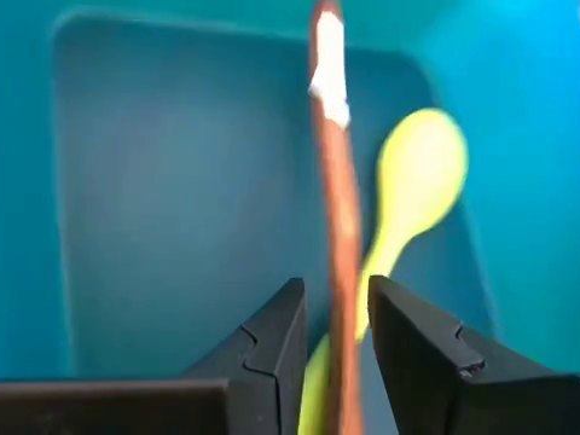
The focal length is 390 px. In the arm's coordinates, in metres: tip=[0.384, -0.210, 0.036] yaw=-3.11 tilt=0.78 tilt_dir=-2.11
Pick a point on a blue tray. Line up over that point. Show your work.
Blue tray: at (150, 181)
Spot straight below the gripper: (276, 300)
Offset right in the picture ≈ -0.047 m
Offset up in the picture ≈ 0.038 m
Picture right, in the arm's axes = (cos(yaw), sin(yaw)) = (cos(-3.11), sin(-3.11)) = (-1.000, -0.032)
Picture up, in the arm's axes = (-sin(yaw), cos(yaw)) = (0.032, -1.000)
Move = offset right × picture right + offset up × picture up = -0.047 × (-1.000, -0.032) + 0.038 × (0.032, -1.000) = (0.048, -0.036) m
Goal = tip + move = (0.384, -0.210) + (0.048, -0.036) = (0.432, -0.246) m
Distance to move = √(0.048² + (-0.036)²) = 0.060 m
Already lined up (within 0.02 m)? 0.060 ≥ 0.02, so no
